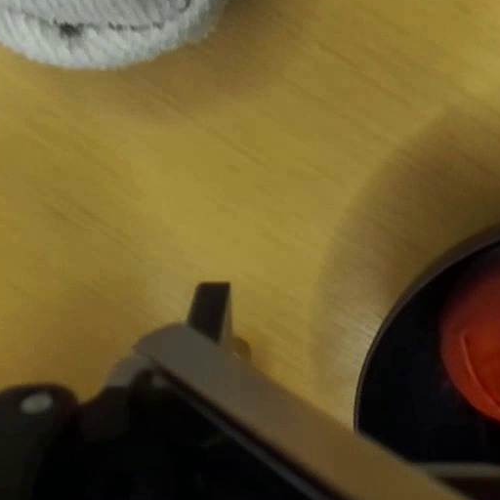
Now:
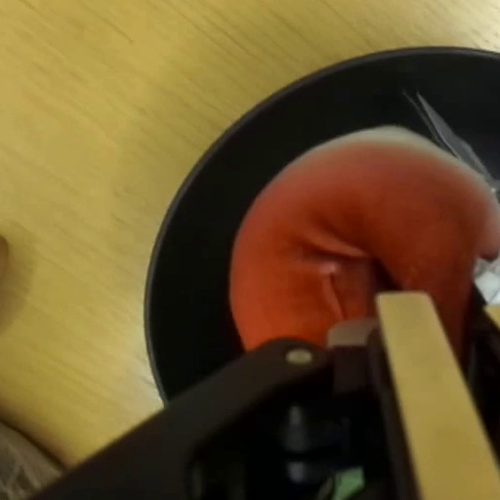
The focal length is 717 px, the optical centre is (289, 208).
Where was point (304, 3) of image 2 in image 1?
[489, 144]
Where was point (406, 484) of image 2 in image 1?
on the gripper
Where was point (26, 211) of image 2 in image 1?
[263, 320]
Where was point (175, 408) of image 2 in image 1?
on the gripper
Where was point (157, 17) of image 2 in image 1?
[363, 165]
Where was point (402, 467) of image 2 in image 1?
on the gripper
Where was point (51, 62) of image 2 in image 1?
[278, 205]
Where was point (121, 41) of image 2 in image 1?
[334, 185]
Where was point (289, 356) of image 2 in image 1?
on the gripper
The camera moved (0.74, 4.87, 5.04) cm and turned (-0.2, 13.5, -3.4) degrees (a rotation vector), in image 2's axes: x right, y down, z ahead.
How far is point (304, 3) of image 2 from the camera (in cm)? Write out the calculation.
Match in image 1: (489, 144)
Lens distortion: small
Corrected for the turn = (489, 144) rotated by (0.2, -13.5, 3.4) degrees = (319, 150)
Shift in y = 150 - 3 = 147 px
Pixels from centre = 150 - 208 = -58 px
Depth = (focal length * move down - pixels from centre * move ahead) / shift = (717 * 4.87 - (-58) * 5.04) / 147 = (3491.79 - (-292.32)) / 147 = 3784.11 / 147 = 25.7 cm
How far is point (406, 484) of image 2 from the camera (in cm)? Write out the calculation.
Match in image 1: it moves with the camera, so can't triangulate
Depth by eye ~ 8.3 cm
